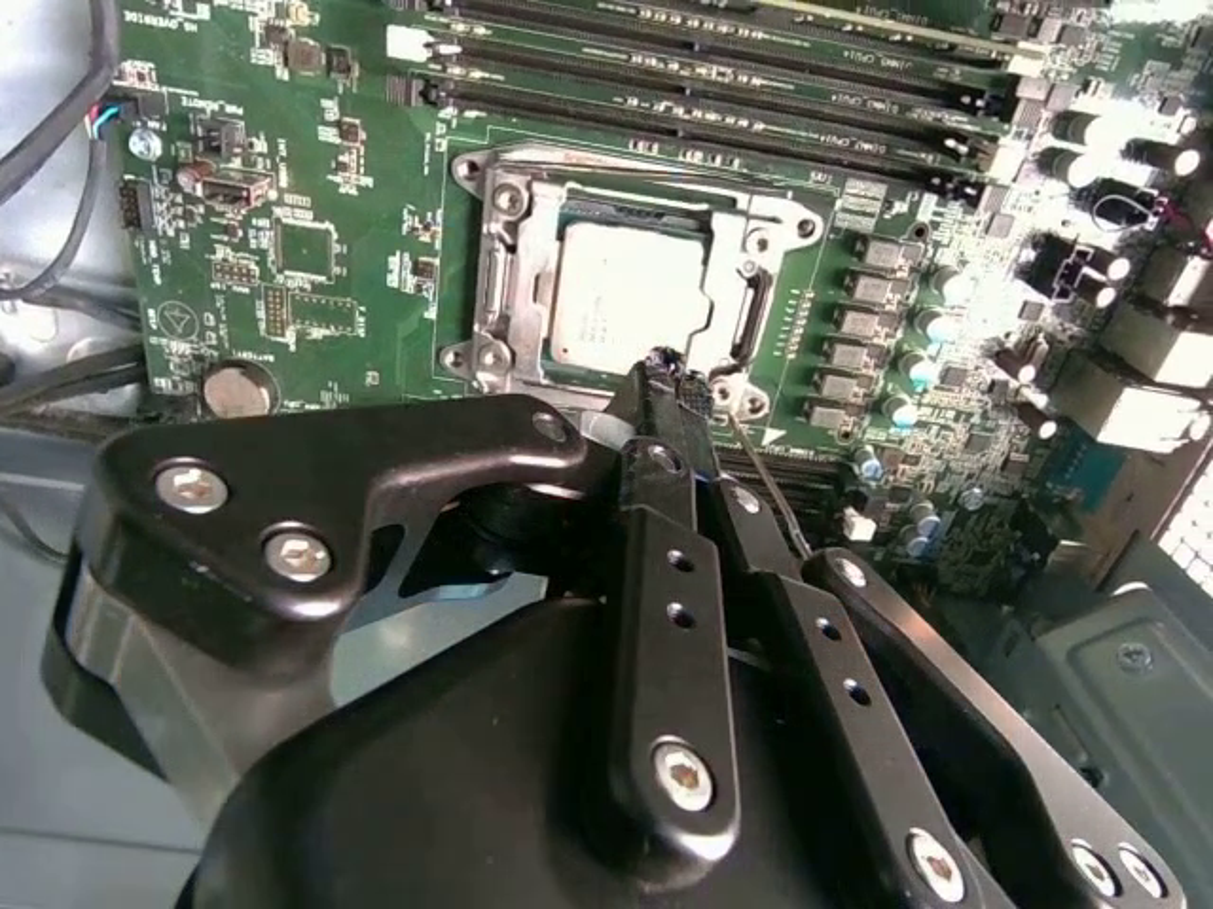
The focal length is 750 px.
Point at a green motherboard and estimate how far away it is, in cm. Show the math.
Location: (393, 199)
Endpoints: (141, 296), (1128, 296)
Apparent size = 1128 - 141 = 987 px
Actual size ~ 29.1 cm
Depth = focal length * actual size / apparent size = 750 * 29.1 / 987 = 22.1 cm
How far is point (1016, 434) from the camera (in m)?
0.24
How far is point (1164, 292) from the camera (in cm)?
20.2
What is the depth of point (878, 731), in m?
0.08
